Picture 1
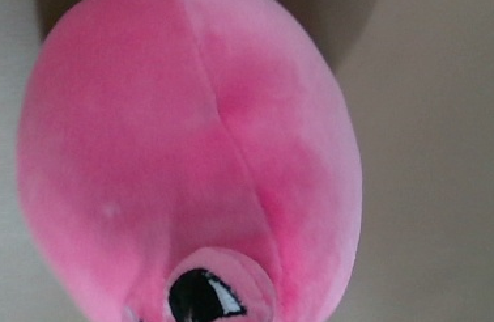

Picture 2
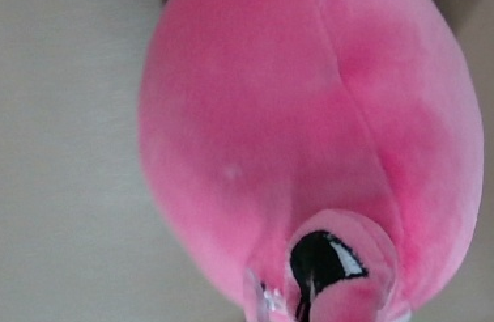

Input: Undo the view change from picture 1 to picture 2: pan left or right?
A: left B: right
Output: B
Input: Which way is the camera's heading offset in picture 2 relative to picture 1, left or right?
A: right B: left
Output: B
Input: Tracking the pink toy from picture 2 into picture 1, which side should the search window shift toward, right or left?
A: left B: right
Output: A
